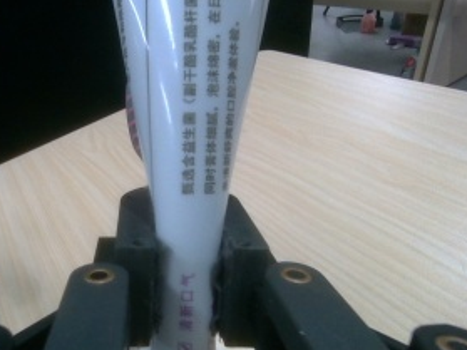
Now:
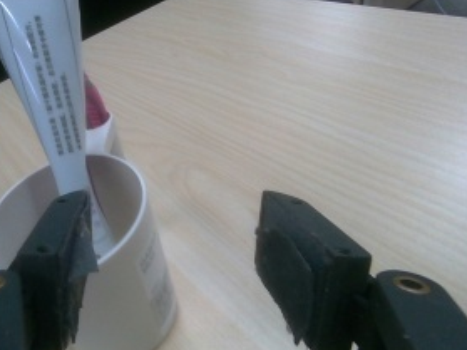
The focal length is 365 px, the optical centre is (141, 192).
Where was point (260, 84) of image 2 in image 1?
[346, 180]
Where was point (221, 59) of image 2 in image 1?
[297, 142]
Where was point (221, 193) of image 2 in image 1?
hidden
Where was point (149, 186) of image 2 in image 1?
hidden
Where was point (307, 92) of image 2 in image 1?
[407, 200]
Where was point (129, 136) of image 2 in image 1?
hidden
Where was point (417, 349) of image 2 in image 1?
on the gripper
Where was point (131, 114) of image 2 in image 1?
hidden
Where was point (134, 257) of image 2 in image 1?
out of view
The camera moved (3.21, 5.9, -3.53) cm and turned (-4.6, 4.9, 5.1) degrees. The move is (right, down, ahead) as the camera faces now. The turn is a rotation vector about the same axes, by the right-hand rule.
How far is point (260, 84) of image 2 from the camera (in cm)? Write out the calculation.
In image 1: (346, 180)
Lens distortion: small
With the camera's turn undone = (346, 180) rotated by (4.6, -4.9, -5.1) degrees = (305, 135)
Disparity in y = 135 − 84 = 51 px
Pixels from centre = 135 − 192 = -57 px
Depth = (focal length × move down − pixels from centre × move ahead) ÷ disparity = (365 × 5.9 − (-57) × (-3.53)) ÷ 51 = (2153.5 − 201.21) ÷ 51 = 1952.29 ÷ 51 = 38.3 cm
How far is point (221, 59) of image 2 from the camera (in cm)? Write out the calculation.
In image 1: (297, 142)
Lens distortion: small
With the camera's turn undone = (297, 142) rotated by (4.6, -4.9, -5.1) degrees = (257, 102)
Disparity in y = 102 − 59 = 43 px
Pixels from centre = 102 − 192 = -90 px
Depth = (focal length × move down − pixels from centre × move ahead) ÷ disparity = (365 × 5.9 − (-90) × (-3.53)) ÷ 43 = (2153.5 − 317.7) ÷ 43 = 1835.8 ÷ 43 = 42.7 cm
